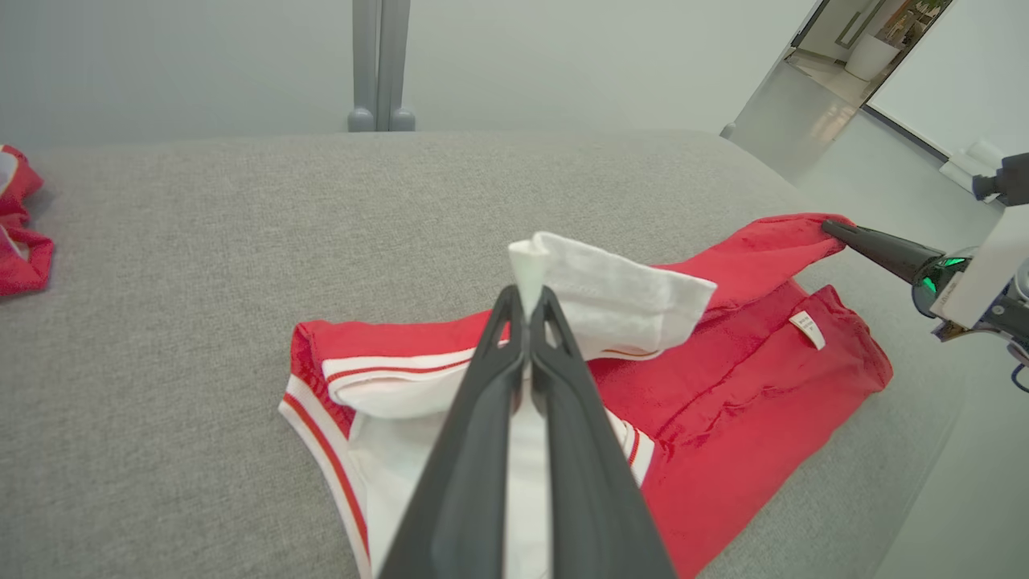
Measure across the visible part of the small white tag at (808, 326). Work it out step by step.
Actual size ≈ 3.3 cm
Edges: (796, 313), (825, 344)
Apparent size = sqrt((825 - 796)^2 + (344 - 313)^2) = 42 px
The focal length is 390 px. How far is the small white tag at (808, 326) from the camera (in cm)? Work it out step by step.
Depth = focal length * actual size / apparent size = 390 * 3.3 / 42 = 30.6 cm
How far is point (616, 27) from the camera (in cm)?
72.3
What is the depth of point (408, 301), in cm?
23.9
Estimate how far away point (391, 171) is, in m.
0.33
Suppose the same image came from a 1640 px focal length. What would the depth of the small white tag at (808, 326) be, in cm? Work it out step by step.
Depth = focal length * actual size / apparent size = 1640 * 3.3 / 42 = 128.9 cm
